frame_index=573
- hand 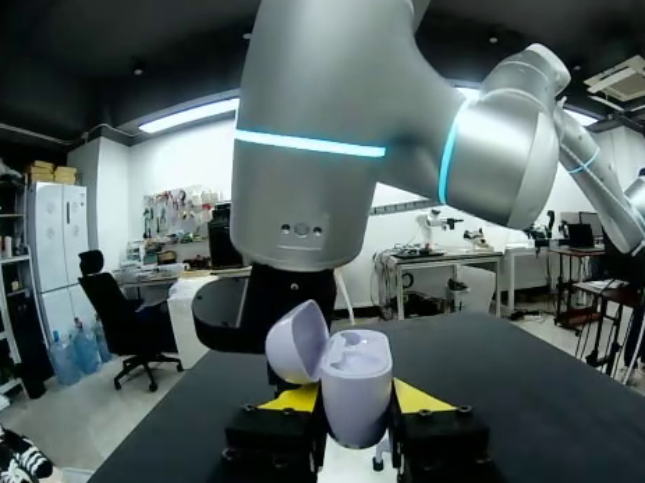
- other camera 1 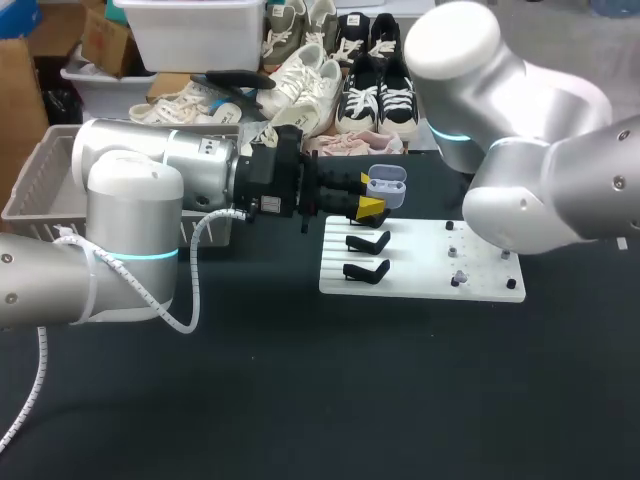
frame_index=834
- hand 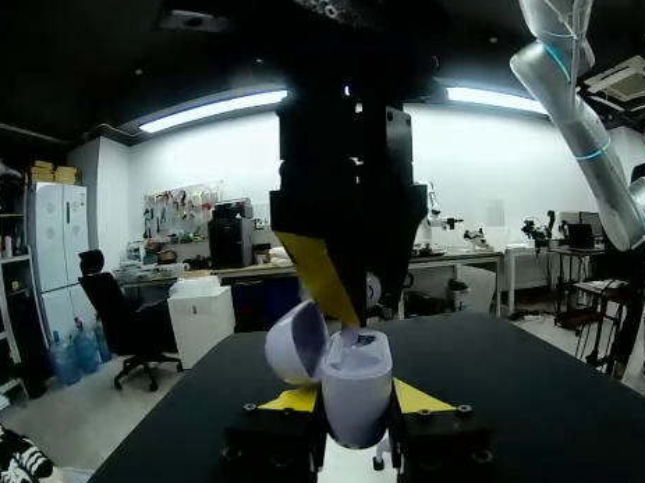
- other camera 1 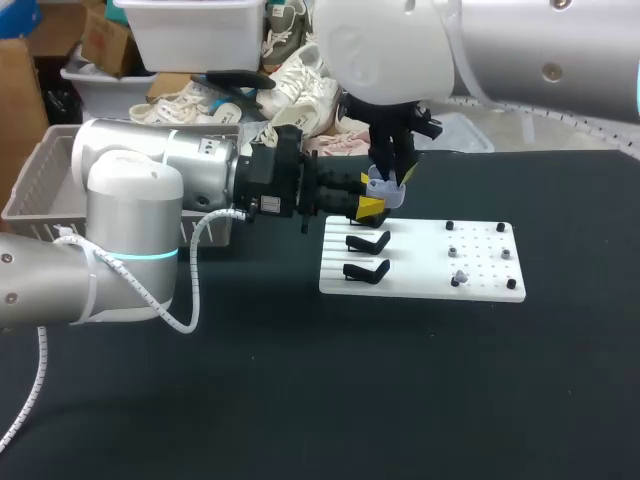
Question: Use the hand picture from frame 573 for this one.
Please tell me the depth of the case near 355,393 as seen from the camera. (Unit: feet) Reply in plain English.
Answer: 0.3 feet.

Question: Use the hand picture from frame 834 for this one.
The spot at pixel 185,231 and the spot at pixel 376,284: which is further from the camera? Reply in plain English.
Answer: The farther one is the spot at pixel 185,231.

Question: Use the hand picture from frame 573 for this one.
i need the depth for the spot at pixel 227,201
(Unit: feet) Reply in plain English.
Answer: Maybe 10.3 feet.

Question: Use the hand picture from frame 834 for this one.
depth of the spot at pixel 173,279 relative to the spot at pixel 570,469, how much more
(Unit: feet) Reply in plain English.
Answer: That's about 7.9 feet.

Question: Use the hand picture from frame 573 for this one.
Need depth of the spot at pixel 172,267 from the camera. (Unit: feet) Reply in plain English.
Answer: It's about 9.1 feet away.

